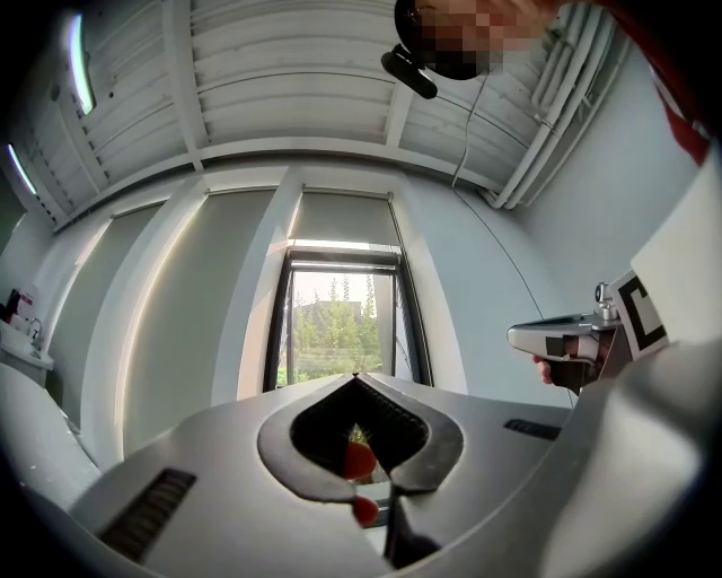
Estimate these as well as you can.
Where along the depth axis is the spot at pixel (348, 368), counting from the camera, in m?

1.036 m

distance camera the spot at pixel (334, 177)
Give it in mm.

1183 mm

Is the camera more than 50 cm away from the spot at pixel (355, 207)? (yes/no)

yes

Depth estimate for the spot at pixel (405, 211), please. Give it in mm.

1075 mm

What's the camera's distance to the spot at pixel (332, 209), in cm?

116.7 cm

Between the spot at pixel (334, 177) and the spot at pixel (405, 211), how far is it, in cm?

62.1 cm

